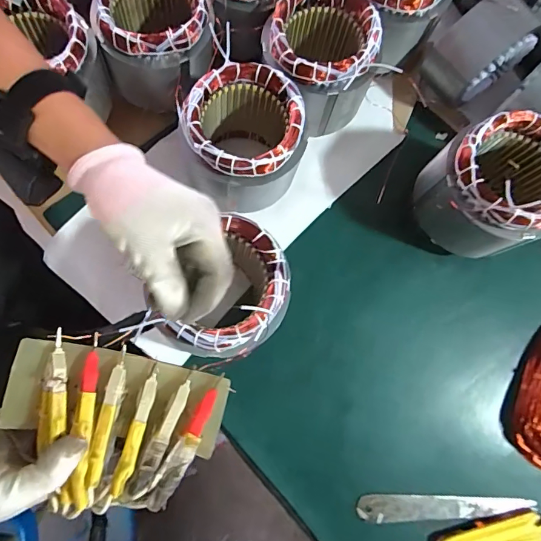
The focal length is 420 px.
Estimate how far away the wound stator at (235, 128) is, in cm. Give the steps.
Edge pixels: (243, 62), (243, 213)
Real span ≈ 19.4 cm
Span in pixels = 213 − 62 = 151 px
Distance from the camera = focal length × real span / span in pixels = 420 × 19.4 / 151 = 54.0 cm
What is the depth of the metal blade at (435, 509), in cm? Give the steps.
Edge pixels: (355, 508), (535, 508)
Real span ≈ 22.9 cm
Span in pixels = 535 − 355 = 180 px
Distance from the camera = focal length × real span / span in pixels = 420 × 22.9 / 180 = 53.4 cm
